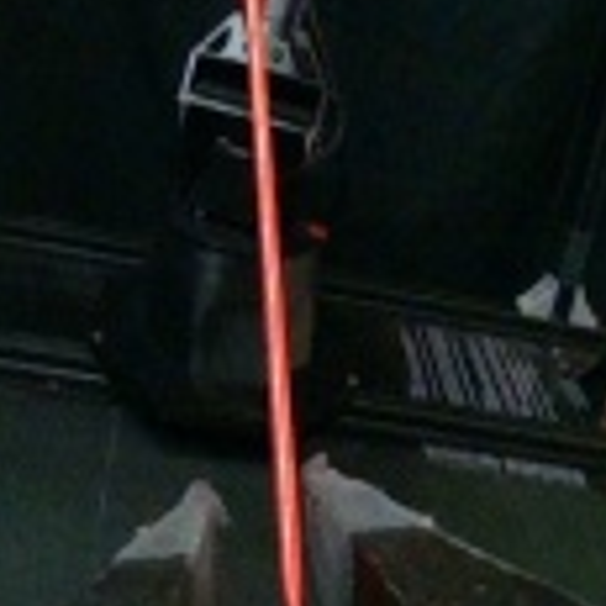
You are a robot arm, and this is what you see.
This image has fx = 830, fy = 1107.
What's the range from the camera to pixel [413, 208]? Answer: Roughly 72 centimeters.
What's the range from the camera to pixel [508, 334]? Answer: Roughly 69 centimeters.
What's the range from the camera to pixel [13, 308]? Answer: Roughly 66 centimeters.
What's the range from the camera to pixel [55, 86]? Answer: Roughly 74 centimeters.
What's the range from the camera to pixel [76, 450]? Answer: Roughly 54 centimeters.
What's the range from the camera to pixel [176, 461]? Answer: Roughly 56 centimeters.
